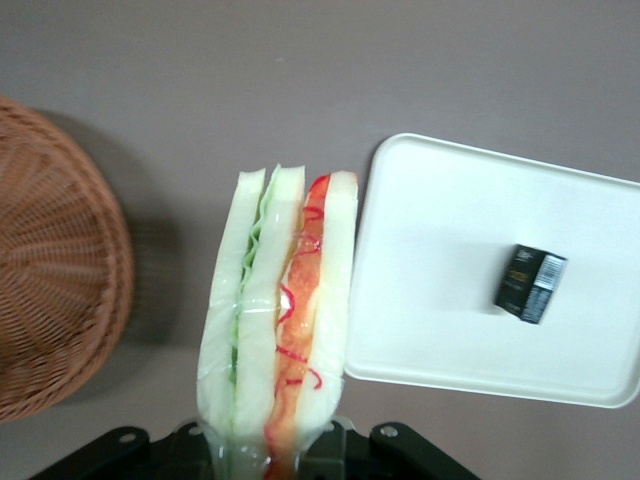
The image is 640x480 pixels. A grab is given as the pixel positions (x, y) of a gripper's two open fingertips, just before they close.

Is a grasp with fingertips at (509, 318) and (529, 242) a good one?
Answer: Yes

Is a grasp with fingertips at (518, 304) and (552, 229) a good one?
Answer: No

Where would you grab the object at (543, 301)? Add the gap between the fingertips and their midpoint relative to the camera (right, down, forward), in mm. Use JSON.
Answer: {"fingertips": [[512, 319], [538, 244]], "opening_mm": 85, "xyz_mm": [218, 40, 415]}

